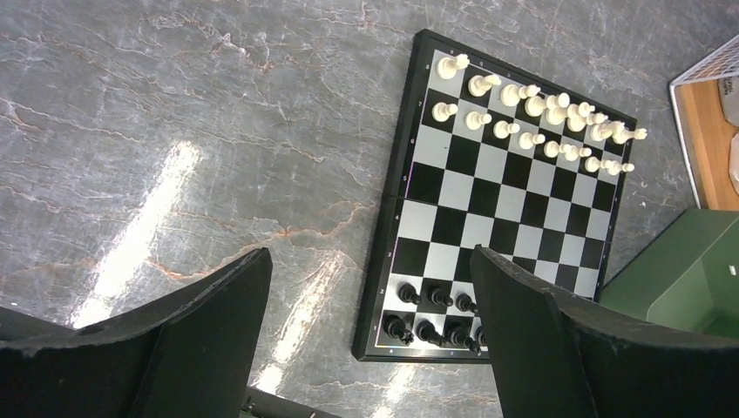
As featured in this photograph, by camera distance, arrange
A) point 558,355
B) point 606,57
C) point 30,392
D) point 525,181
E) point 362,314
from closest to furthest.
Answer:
point 30,392
point 558,355
point 362,314
point 525,181
point 606,57

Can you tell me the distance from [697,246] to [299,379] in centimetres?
45.7

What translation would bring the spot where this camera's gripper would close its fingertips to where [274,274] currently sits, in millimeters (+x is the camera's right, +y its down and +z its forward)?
(-79, 33, 150)

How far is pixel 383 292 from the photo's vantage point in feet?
1.045

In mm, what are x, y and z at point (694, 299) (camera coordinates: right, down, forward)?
(446, 125, 520)

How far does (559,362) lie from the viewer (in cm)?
8.0

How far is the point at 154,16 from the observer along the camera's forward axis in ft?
0.830

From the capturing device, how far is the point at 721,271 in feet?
1.646

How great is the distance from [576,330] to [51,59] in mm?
315

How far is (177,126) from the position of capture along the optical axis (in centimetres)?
26.4

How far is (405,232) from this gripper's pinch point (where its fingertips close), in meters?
0.174

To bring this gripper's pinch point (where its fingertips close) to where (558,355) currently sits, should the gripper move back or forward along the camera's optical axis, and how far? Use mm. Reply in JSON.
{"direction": "back", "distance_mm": 69}

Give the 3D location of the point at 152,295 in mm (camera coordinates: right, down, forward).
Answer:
(-160, 62, 268)

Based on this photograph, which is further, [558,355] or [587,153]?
[587,153]

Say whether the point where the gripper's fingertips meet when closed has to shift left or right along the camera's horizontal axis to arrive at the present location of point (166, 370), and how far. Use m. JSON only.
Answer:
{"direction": "left", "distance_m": 0.039}

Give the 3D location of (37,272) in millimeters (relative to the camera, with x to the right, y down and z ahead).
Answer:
(-219, 40, 241)

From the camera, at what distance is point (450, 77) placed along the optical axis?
0.321 meters

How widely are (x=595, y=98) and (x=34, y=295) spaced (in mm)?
528

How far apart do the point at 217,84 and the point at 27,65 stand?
0.108 metres

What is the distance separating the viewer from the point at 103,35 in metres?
0.243

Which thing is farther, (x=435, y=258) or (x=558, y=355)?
(x=435, y=258)

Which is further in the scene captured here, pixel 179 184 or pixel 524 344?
pixel 179 184

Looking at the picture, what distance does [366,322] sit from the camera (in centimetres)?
31.7

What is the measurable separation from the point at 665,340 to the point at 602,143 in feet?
1.321

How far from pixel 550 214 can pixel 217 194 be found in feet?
1.025

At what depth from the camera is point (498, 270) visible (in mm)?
119

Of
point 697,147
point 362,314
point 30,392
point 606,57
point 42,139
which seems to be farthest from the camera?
point 697,147
